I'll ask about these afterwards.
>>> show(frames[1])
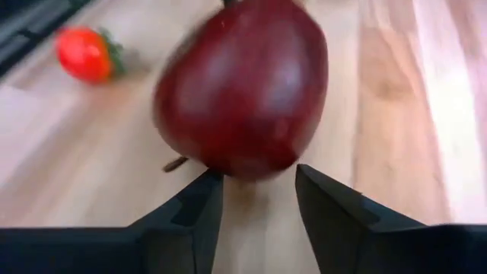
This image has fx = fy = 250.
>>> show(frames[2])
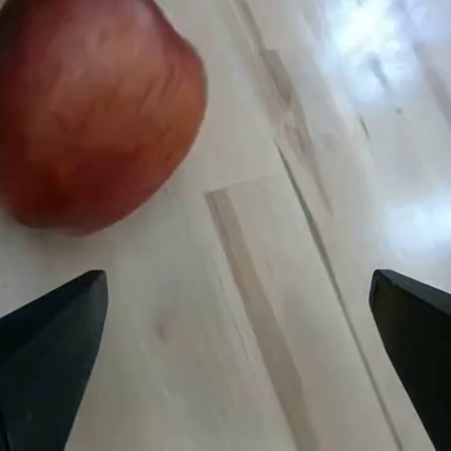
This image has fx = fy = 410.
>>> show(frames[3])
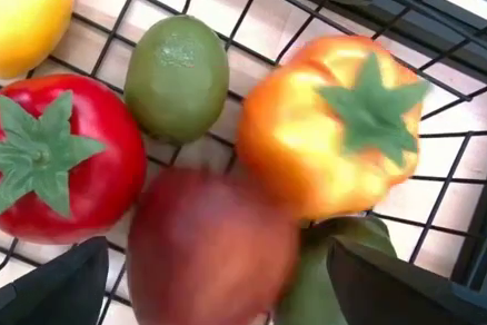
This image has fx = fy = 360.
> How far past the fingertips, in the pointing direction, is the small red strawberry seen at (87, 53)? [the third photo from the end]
5.6 cm.
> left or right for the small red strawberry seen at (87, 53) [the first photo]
Left.
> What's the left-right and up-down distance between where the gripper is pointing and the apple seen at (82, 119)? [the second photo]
Left: 4.3 cm / up: 4.4 cm.
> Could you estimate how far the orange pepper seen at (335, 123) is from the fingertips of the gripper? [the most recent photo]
7.4 cm.
